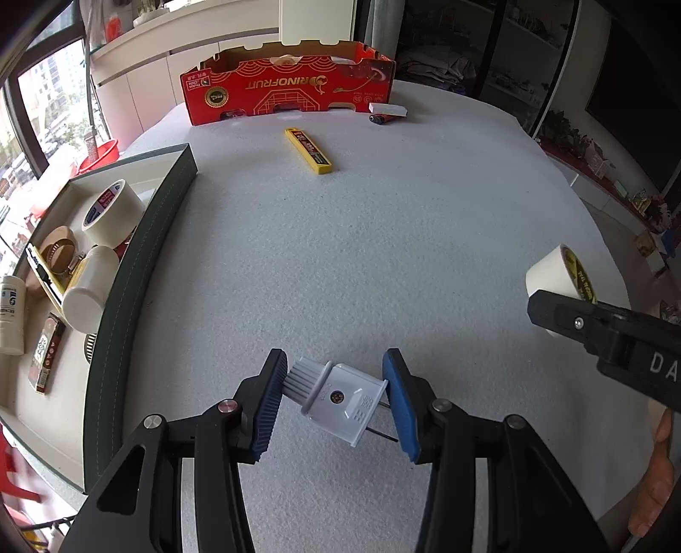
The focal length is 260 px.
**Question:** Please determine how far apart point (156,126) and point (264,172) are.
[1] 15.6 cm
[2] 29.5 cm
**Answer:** 2

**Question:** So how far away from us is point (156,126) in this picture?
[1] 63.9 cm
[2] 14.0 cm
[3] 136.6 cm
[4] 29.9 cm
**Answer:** 4

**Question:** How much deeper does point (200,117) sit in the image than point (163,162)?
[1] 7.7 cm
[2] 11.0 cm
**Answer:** 1

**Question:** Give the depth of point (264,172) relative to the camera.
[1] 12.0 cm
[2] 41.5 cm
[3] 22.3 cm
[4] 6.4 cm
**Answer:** 3

